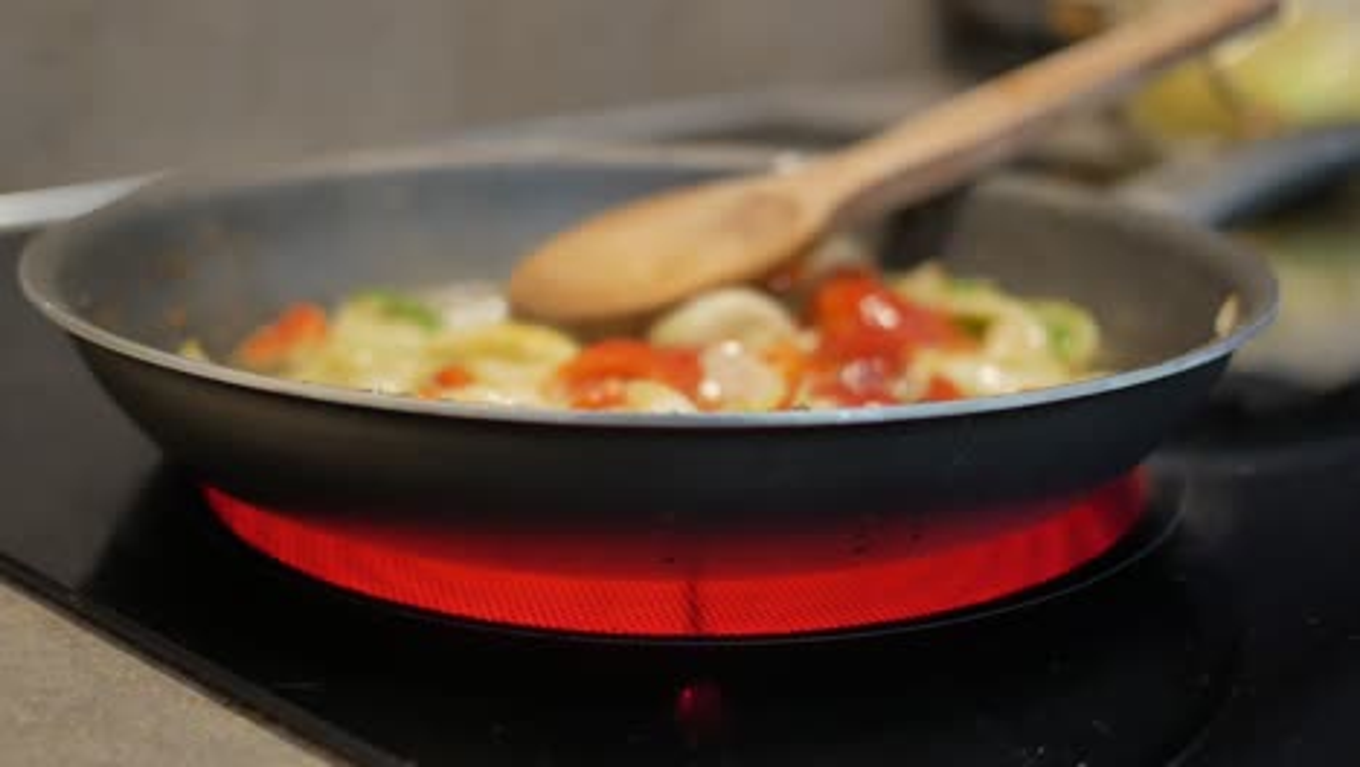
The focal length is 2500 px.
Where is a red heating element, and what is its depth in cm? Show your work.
Pixel: (704, 570)
Opposite edges: (251, 544), (1131, 527)
Span in pixels = sqrt((1131 - 251)^2 + (544 - 527)^2) = 880 px
Actual span ≈ 19.2 cm
Depth = focal length * actual span / span in pixels = 2500 * 19.2 / 880 = 54.5 cm
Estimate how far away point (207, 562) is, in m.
0.572
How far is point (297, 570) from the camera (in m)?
0.567
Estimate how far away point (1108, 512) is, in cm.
61.3
